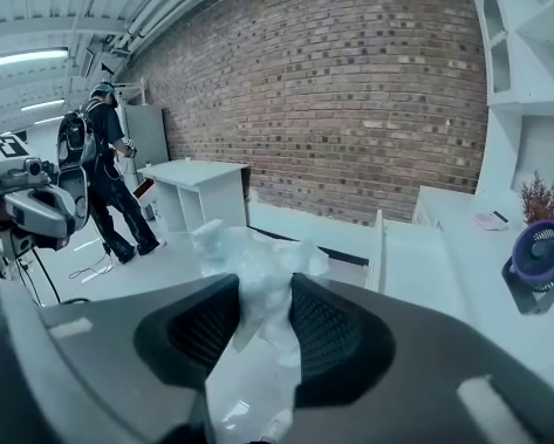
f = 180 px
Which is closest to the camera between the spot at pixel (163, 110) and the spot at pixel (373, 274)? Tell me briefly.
The spot at pixel (373, 274).
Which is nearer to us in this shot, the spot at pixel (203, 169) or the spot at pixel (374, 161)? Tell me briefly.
Should be the spot at pixel (374, 161).
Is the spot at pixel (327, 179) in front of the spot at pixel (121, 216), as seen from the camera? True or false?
True
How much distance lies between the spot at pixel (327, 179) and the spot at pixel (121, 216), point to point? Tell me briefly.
Estimated: 3.03 meters.
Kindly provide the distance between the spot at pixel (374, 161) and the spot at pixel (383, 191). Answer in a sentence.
I get 0.23 meters.
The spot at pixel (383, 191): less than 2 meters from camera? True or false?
True
